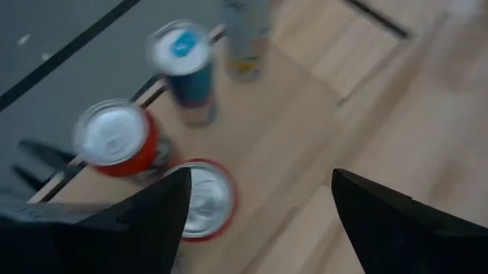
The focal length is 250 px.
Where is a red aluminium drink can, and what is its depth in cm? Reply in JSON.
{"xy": [123, 144], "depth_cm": 18.8}
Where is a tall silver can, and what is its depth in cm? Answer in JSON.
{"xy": [246, 12], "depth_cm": 22.2}
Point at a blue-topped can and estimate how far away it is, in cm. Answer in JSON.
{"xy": [180, 57], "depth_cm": 19.9}
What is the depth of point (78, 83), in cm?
128.4
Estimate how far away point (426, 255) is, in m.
0.061
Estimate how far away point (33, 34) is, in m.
1.359
